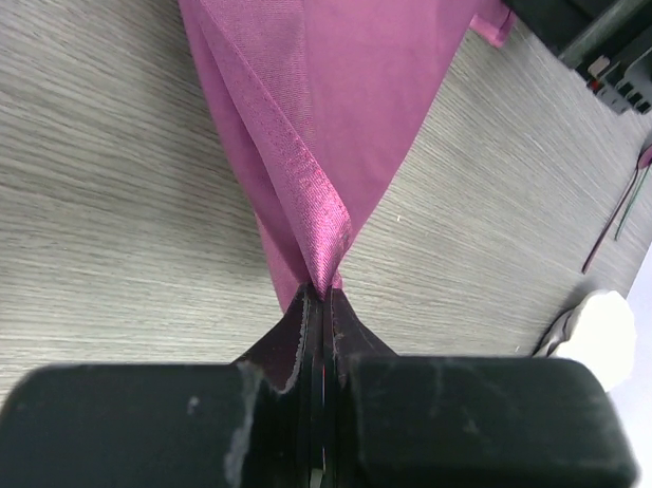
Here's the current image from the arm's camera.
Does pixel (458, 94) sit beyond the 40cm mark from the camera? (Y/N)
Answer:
N
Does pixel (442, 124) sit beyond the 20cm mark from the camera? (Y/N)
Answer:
Y
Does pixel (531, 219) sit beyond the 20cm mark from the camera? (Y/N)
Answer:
Y
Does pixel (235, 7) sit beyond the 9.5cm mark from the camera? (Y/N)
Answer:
Y
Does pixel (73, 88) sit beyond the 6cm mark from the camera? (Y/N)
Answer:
Y
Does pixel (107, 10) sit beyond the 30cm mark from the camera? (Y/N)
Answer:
N
